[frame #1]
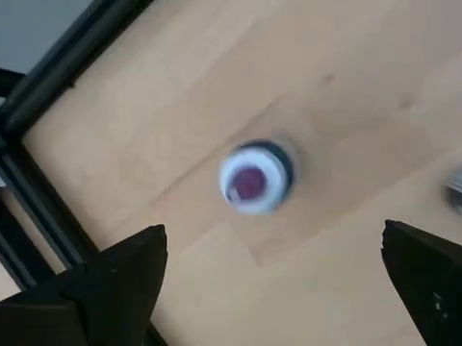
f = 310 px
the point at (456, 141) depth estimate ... 20 cm.
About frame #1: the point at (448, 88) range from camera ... 20 cm.
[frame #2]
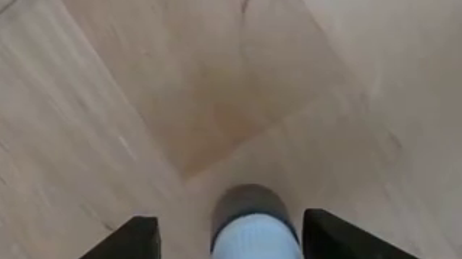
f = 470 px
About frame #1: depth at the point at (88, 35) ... 25 cm.
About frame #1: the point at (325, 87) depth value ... 22 cm.
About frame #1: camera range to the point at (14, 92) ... 27 cm.
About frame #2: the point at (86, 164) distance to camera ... 12 cm.
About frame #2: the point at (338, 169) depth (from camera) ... 12 cm.
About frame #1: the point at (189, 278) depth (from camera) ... 28 cm.
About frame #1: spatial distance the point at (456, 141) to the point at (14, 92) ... 35 cm.
